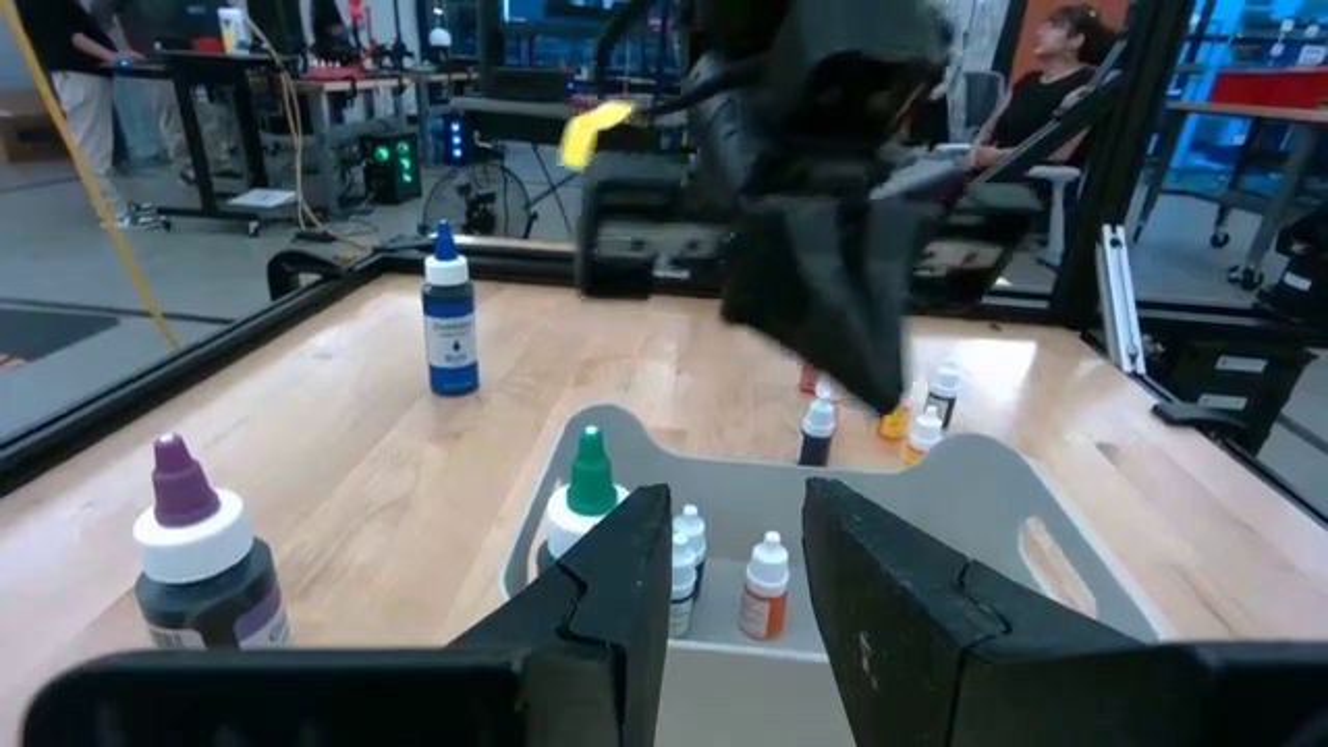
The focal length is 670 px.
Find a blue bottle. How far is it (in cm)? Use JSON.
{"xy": [449, 314], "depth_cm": 43.7}
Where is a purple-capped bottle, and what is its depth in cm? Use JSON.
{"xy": [202, 550], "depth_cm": 18.2}
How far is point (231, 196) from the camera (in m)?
3.580
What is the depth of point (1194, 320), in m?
0.646
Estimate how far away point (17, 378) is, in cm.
208.8
